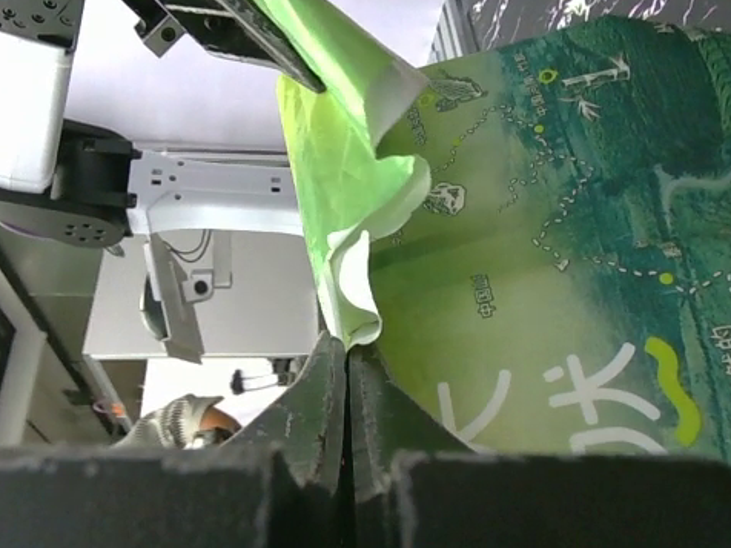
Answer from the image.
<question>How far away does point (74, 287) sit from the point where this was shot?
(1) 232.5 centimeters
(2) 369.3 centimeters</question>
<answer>2</answer>
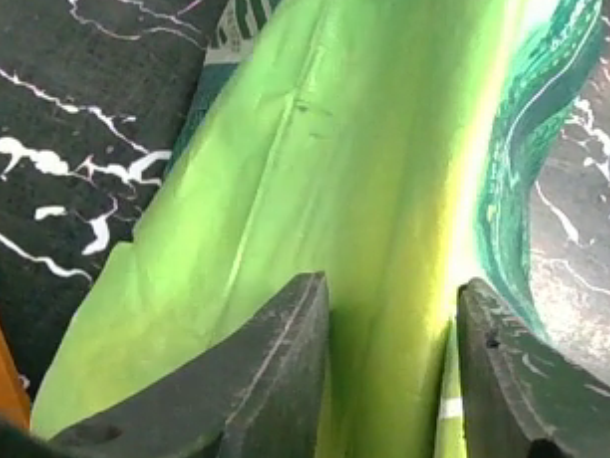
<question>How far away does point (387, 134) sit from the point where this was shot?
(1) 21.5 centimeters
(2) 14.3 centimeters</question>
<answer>2</answer>
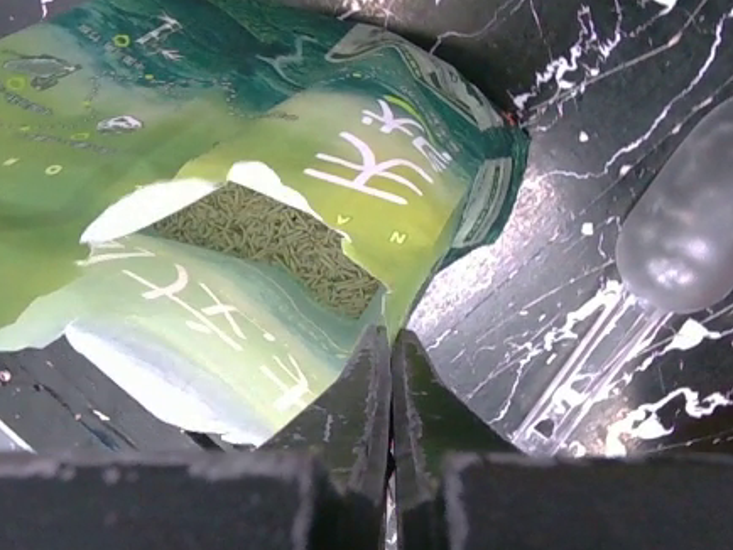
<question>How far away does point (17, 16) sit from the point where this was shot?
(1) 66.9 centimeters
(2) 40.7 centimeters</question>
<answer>2</answer>
